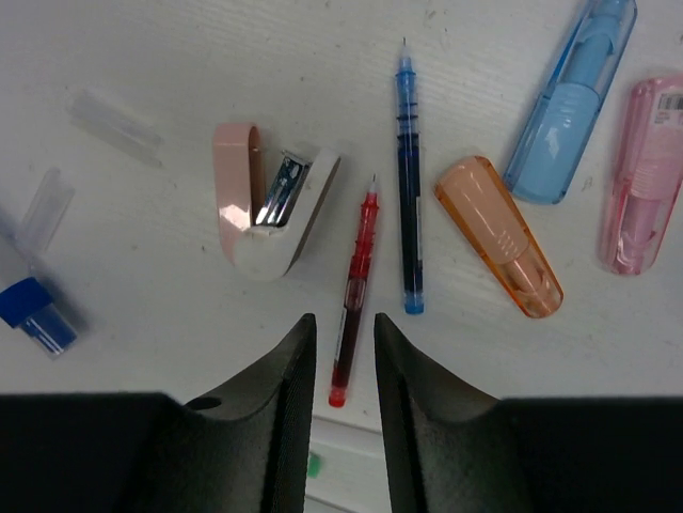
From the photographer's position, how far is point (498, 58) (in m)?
0.18

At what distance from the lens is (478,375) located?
0.22m

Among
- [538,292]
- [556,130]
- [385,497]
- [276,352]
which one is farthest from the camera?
[385,497]

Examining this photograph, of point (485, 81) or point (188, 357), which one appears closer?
point (485, 81)

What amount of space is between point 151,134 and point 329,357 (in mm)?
141

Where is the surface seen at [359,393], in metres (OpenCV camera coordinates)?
(0.005, 0.072, 0.230)

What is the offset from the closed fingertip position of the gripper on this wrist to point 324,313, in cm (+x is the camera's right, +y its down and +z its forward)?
(-1.1, 0.8, 6.7)

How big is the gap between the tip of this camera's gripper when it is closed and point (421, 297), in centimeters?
6.6

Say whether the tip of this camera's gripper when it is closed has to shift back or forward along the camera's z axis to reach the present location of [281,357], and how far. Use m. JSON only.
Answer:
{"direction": "back", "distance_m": 0.045}

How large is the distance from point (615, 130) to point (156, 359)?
25.5cm

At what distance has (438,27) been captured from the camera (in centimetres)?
17.4

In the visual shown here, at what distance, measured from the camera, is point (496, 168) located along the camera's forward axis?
18.9 centimetres

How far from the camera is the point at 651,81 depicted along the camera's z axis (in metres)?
0.17

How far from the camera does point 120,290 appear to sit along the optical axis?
22.1cm

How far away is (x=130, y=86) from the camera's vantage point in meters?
0.19

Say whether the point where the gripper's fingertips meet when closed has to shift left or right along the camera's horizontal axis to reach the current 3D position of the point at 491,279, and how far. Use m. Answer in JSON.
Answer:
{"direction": "right", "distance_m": 0.071}

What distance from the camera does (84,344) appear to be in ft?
0.76

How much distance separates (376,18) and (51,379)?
25.9cm

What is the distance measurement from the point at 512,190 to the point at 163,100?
16.2 centimetres

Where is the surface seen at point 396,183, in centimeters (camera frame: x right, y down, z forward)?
(2.2, -3.7, 19.5)

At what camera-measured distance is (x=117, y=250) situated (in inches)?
8.43

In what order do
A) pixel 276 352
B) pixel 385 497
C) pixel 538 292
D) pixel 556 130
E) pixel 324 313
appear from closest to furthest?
pixel 276 352, pixel 556 130, pixel 538 292, pixel 324 313, pixel 385 497

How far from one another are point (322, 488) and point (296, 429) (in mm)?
187

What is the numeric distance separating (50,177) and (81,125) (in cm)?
3.2

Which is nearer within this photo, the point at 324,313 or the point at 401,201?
the point at 401,201

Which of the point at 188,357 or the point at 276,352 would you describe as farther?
the point at 188,357

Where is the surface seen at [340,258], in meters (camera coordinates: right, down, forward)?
(-0.004, -0.002, 0.207)
